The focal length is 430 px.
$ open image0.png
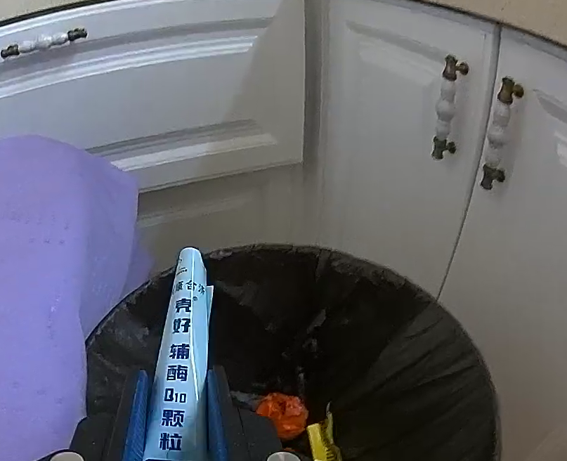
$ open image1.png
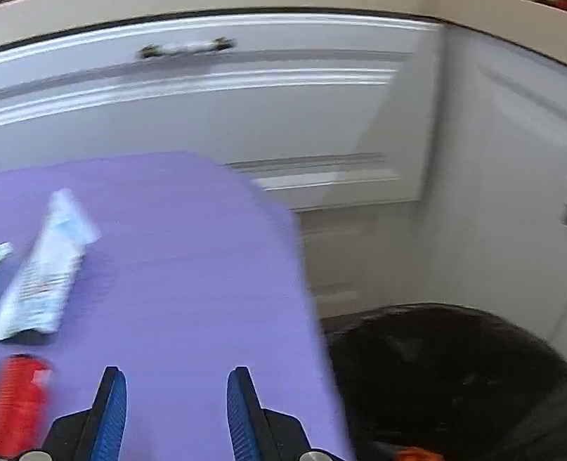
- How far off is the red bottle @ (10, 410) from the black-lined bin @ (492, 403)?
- 0.361 metres
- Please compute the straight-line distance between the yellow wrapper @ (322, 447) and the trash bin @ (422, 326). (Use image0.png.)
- 0.114 metres
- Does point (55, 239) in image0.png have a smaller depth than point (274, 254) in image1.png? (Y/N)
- Y
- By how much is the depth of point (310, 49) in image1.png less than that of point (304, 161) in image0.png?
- 0.261 metres
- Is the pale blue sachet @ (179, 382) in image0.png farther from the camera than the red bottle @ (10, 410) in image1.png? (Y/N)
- N
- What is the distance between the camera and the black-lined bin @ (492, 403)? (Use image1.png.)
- 0.328 metres
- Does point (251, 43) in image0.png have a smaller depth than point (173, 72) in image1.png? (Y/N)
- N
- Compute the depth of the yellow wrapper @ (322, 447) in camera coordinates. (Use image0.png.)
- 0.292 metres
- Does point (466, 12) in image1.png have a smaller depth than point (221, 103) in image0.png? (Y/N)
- Y
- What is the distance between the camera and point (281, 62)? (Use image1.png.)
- 0.568 metres
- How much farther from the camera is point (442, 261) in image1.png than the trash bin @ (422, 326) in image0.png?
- 0.456 metres
